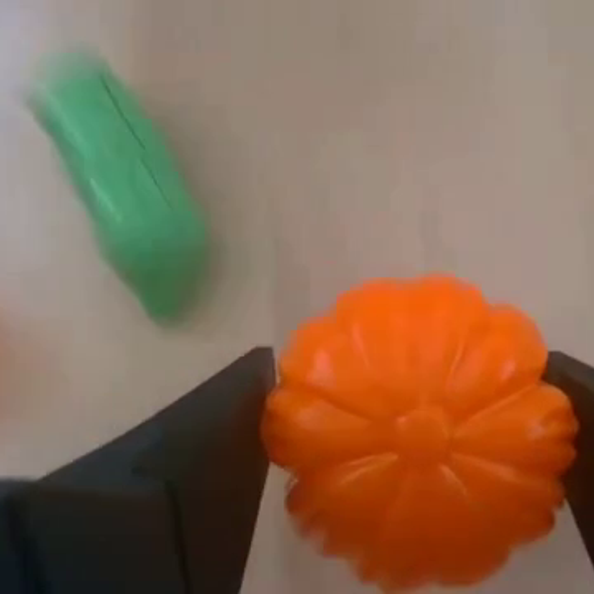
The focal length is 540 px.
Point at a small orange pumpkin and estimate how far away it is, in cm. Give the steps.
Location: (416, 424)
Endpoints: (286, 493), (542, 377)
Size in the image = √((542 - 286)² + (493 - 377)²) = 281 px
Physical size ≈ 4.6 cm
Depth = focal length · physical size / size in the image = 540 · 4.6 / 281 = 8.8 cm
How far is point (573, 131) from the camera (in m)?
0.161
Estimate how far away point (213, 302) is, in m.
0.165
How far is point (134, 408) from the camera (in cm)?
16.0
